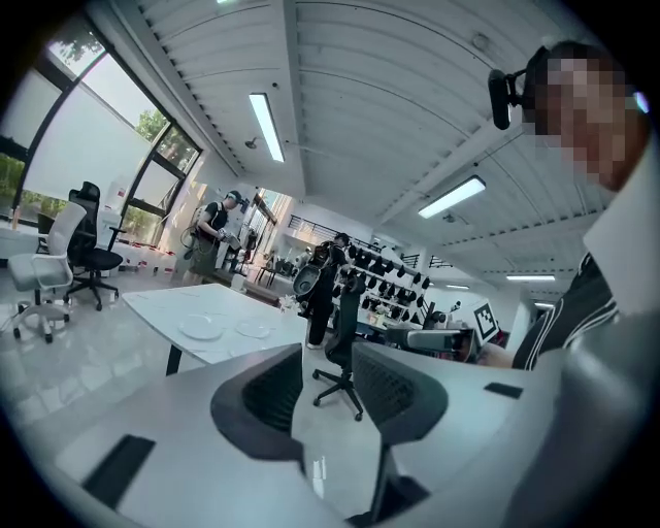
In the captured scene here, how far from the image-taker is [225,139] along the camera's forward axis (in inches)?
94.72

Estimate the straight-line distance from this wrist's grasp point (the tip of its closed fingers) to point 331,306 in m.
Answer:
2.262

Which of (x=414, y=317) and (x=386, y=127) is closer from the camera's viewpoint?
(x=386, y=127)

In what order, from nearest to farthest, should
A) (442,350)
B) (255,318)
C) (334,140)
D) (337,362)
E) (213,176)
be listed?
(442,350), (255,318), (337,362), (334,140), (213,176)

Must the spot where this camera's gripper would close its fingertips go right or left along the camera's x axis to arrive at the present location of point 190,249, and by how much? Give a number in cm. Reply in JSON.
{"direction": "left", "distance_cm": 192.5}

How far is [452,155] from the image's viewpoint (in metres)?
1.341

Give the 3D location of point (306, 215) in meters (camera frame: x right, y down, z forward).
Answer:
(-0.766, -1.738, 5.110)

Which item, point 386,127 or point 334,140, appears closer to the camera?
point 386,127

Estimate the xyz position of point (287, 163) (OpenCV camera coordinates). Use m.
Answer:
(-0.899, -2.196, 2.907)

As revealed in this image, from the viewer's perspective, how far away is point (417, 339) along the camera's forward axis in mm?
190

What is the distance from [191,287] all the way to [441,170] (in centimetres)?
278.1

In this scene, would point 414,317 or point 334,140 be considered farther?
point 414,317

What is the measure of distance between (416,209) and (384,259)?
121.0 centimetres

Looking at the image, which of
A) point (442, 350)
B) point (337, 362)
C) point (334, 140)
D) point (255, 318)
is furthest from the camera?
point (334, 140)

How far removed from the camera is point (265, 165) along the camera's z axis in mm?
3201

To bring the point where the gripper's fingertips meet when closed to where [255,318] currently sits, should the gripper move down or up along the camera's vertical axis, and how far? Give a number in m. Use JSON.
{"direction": "down", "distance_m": 0.217}

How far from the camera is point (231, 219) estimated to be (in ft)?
13.644

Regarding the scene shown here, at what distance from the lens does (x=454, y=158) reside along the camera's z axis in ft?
4.371

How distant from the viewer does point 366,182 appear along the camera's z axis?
2.678 metres

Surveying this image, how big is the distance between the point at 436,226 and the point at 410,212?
27.84 inches

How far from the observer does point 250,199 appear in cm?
471.1

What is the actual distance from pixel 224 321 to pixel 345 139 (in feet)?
8.233

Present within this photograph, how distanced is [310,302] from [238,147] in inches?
143.49

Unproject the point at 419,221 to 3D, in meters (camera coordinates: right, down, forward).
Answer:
(2.024, -1.009, 3.140)

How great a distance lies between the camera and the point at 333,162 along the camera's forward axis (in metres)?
2.434

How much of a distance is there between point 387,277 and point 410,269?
540mm

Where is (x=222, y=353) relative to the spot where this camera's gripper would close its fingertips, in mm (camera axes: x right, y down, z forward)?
(-334, 213, 271)
